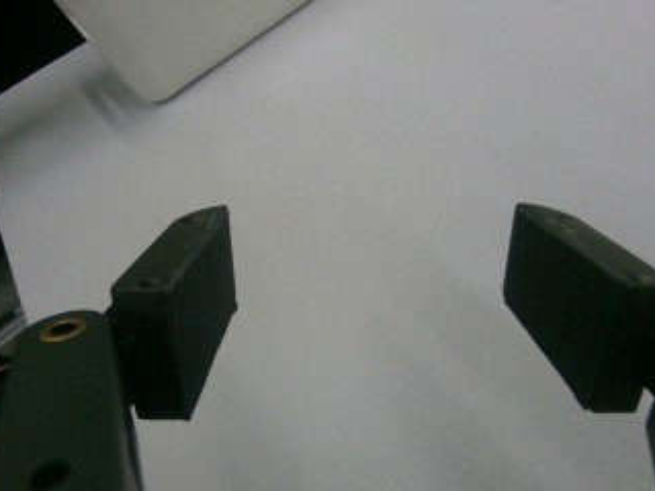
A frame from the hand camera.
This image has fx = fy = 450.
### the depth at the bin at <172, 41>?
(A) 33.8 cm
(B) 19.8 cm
A

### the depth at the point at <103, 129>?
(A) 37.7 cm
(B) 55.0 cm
A

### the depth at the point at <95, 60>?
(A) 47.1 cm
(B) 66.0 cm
A

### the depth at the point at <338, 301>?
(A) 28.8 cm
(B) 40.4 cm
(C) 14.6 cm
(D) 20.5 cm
D

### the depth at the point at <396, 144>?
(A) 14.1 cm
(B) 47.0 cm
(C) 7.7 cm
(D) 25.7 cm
D

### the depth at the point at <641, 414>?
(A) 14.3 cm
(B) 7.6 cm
A

